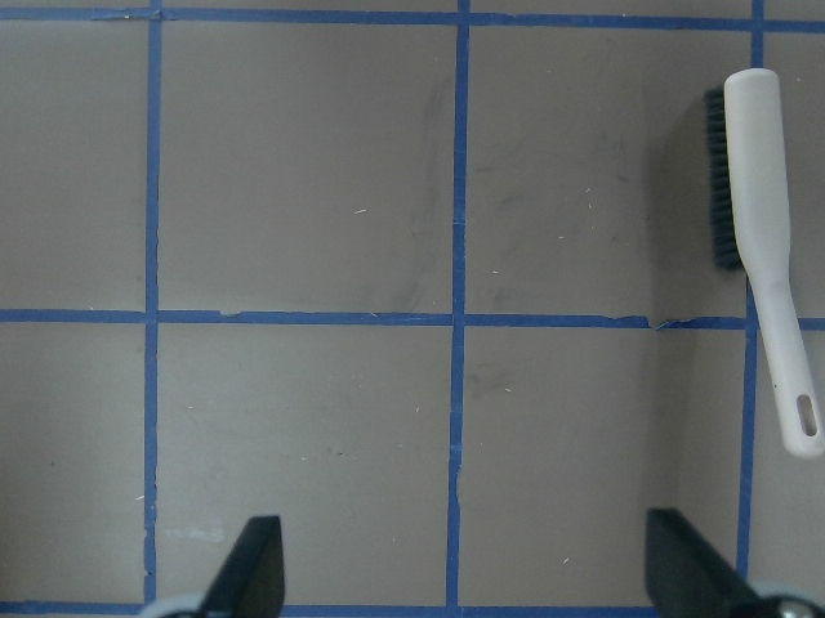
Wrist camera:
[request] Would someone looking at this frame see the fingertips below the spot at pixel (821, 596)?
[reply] No.
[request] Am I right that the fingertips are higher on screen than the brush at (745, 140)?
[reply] No.
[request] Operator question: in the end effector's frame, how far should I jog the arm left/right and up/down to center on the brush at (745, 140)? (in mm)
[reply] It's 220 millimetres to the right and 150 millimetres up in the gripper's frame.
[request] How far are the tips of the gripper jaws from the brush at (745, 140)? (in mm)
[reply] About 387 millimetres straight-line.
